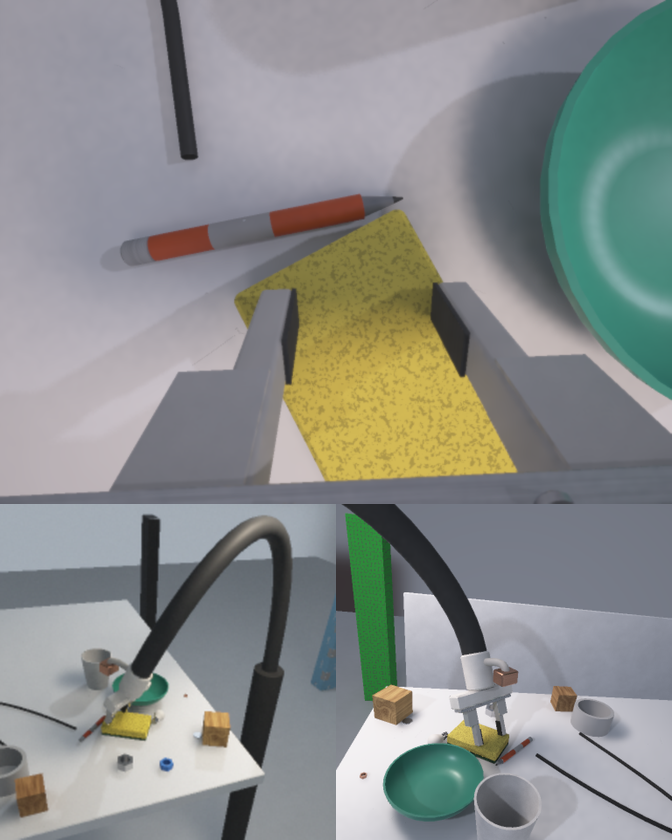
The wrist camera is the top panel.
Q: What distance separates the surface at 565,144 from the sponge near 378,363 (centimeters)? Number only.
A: 10.9
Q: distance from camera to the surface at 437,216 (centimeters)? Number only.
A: 15.2
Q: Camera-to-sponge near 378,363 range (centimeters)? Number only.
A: 12.3
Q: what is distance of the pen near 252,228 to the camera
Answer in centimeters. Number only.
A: 14.1
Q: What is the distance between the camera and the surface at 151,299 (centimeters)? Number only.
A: 14.9
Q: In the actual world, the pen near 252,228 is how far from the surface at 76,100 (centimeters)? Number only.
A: 9.9
